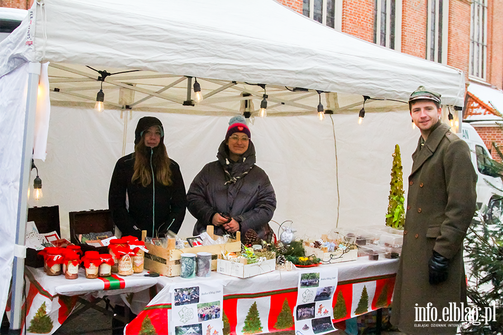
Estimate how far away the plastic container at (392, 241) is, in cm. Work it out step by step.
Edges: (379, 239), (402, 242)
Actual span ≈ 18.8 cm
Span in the image = √((402 - 379)² + (242 - 239)²) = 23 px
Focal length ≈ 460 px
Distance from the camera = focal length · actual span / span in the image = 460 · 18.8 / 23 = 376.0 cm
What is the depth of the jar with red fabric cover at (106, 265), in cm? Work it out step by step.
Edges: (106, 254), (105, 276)
Actual span ≈ 13.1 cm
Span in the image = √((106 - 105)² + (276 - 254)²) = 22 px
Distance from the camera = focal length · actual span / span in the image = 460 · 13.1 / 22 = 273.9 cm
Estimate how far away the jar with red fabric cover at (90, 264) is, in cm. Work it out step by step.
Edges: (91, 250), (91, 278)
Actual span ≈ 15.8 cm
Span in the image = 278 - 250 = 28 px
Distance from the camera = focal length · actual span / span in the image = 460 · 15.8 / 28 = 259.6 cm
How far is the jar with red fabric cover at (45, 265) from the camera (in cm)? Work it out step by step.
Edges: (44, 247), (46, 273)
Actual span ≈ 15.4 cm
Span in the image = √((46 - 44)² + (273 - 247)²) = 26 px
Distance from the camera = focal length · actual span / span in the image = 460 · 15.4 / 26 = 272.5 cm
